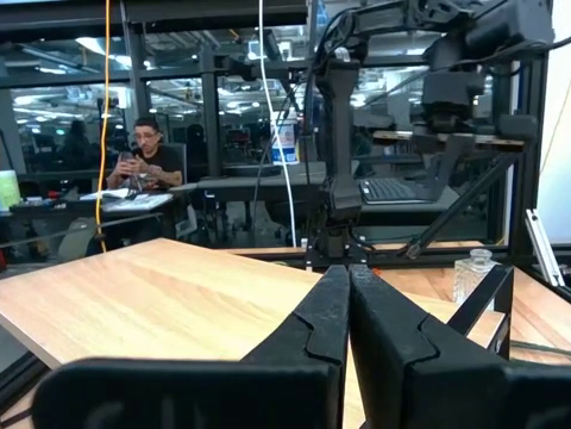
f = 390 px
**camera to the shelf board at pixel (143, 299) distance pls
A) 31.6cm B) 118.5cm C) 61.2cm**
A)

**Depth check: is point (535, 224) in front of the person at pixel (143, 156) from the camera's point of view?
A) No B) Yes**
B)

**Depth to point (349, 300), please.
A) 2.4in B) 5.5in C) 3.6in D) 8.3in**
C)

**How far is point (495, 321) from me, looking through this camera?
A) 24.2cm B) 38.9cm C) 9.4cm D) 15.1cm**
A)

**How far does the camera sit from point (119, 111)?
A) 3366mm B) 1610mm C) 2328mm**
A)

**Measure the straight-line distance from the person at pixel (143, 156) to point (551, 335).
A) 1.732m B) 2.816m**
B)

